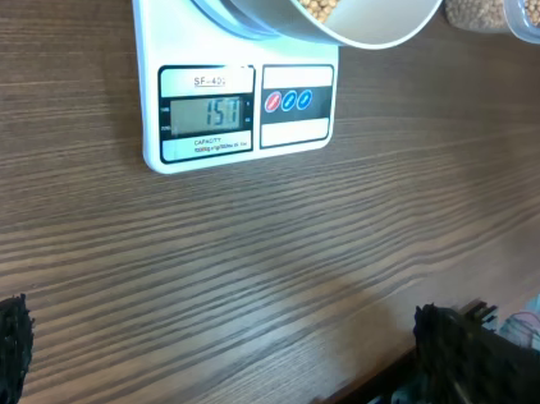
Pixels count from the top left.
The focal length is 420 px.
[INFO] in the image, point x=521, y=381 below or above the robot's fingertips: Below.
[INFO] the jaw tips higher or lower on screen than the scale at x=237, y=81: Lower.
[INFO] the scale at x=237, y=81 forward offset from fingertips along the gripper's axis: 18.3 cm.
